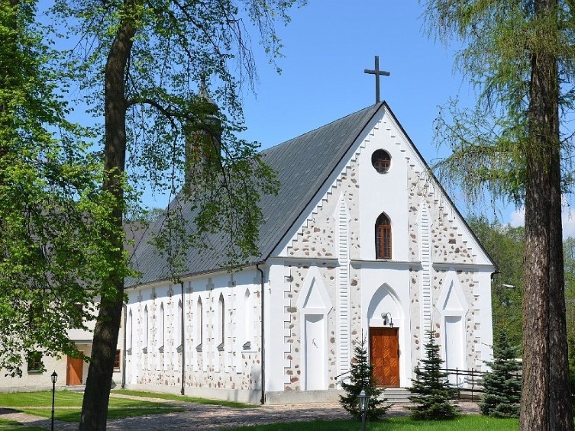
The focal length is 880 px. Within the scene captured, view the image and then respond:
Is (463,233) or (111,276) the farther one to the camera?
(463,233)

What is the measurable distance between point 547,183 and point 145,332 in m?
30.7

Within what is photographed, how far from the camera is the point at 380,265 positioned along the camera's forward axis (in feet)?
101

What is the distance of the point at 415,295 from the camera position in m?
31.3

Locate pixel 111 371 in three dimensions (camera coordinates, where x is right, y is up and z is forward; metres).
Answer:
(-3.35, -2.96, 16.57)

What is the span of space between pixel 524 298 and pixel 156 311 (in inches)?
1109

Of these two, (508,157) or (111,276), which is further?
(111,276)

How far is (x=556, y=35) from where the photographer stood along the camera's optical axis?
13.1m

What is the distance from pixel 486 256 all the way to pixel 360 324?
6.03 meters

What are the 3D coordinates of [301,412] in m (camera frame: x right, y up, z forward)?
(0.39, -5.64, 25.07)

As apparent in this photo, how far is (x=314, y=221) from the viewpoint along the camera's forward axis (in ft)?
98.1

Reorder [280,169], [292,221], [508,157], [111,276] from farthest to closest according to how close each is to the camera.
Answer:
[280,169] → [292,221] → [111,276] → [508,157]

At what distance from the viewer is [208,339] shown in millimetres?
33465

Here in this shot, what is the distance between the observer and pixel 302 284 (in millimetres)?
29446

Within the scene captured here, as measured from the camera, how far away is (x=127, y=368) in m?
43.7

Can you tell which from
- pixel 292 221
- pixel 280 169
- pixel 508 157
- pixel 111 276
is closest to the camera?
pixel 508 157

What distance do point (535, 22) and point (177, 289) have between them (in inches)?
1026

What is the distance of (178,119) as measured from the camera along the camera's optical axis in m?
19.1

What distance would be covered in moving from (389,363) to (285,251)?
5.55 m

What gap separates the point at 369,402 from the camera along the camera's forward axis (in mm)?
21606

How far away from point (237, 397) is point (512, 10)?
65.7ft

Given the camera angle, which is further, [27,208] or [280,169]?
[280,169]

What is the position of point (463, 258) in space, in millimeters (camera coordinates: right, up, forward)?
(6484, -1607, 32397)
